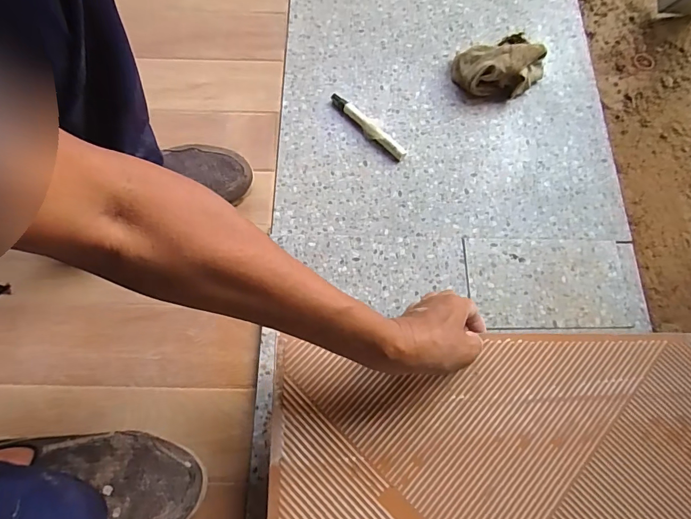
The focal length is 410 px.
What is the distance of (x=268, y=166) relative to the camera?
1.972 ft

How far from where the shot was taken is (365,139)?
0.615m

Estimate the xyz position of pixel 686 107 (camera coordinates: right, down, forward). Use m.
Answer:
(0.566, -0.252, 0.685)

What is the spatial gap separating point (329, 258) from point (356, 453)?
238 millimetres

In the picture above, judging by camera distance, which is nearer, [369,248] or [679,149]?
[369,248]

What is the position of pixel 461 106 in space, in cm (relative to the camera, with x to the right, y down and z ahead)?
(18.1, -23.8, 64.5)

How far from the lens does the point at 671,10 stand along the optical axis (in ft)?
2.420

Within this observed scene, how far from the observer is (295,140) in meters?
0.616

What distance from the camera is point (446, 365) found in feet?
1.213

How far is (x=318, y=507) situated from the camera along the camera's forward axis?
1.314 feet

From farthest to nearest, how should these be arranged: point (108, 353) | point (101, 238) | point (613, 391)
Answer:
1. point (108, 353)
2. point (613, 391)
3. point (101, 238)

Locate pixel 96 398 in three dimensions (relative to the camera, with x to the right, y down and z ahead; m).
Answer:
(-0.298, 0.166, 0.496)

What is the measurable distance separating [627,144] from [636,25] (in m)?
0.269

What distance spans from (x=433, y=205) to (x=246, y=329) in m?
0.305

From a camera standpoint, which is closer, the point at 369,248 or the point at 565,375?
the point at 565,375

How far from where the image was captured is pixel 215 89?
641 mm

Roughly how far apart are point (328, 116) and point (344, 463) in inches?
18.73

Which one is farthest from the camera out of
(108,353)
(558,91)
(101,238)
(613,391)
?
(558,91)

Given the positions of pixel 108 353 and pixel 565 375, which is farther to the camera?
pixel 108 353

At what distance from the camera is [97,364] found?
1.667 ft

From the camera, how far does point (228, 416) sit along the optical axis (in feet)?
1.606

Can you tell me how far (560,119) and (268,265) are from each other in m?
0.553

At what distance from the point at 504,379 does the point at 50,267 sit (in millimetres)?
577
